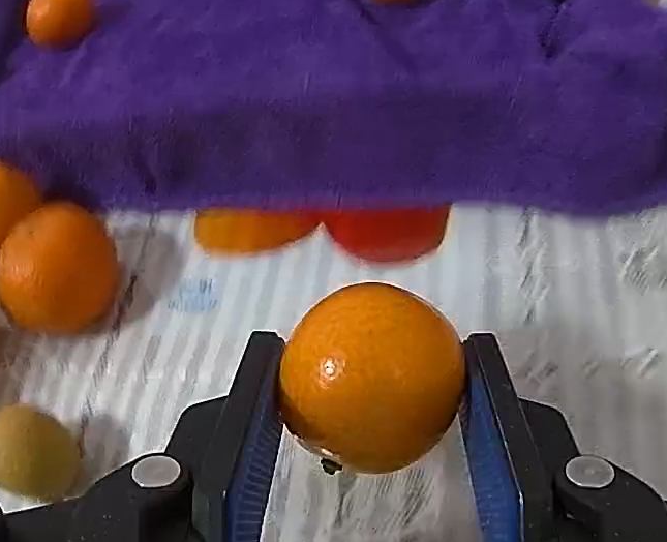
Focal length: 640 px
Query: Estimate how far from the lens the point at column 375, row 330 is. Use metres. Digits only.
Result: 0.103
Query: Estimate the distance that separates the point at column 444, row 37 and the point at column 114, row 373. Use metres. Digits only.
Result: 0.165
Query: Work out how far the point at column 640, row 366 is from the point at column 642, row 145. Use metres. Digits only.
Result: 0.058
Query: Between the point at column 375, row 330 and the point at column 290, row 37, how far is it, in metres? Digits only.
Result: 0.184
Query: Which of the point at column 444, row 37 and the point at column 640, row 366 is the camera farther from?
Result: point at column 444, row 37
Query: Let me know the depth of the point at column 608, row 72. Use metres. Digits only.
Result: 0.146
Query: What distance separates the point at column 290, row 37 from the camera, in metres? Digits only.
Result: 0.251
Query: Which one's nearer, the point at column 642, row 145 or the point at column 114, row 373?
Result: point at column 642, row 145
